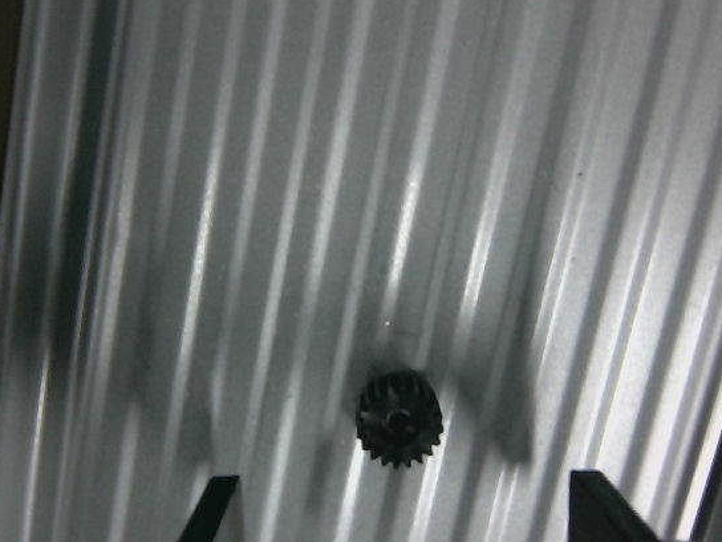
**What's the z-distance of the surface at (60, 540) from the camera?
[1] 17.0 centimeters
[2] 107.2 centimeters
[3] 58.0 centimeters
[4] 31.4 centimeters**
1

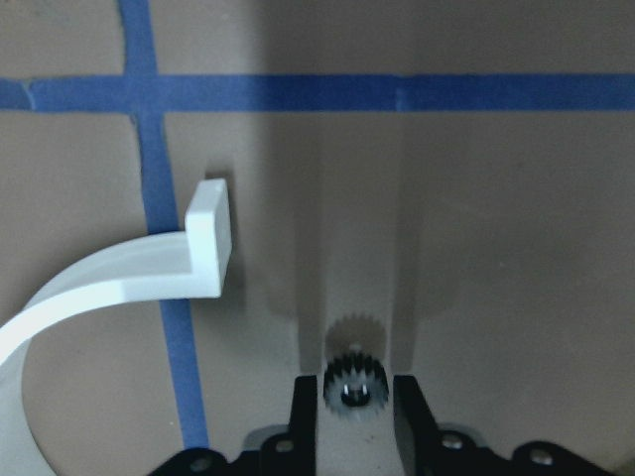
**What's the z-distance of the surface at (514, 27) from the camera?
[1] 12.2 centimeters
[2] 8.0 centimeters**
1

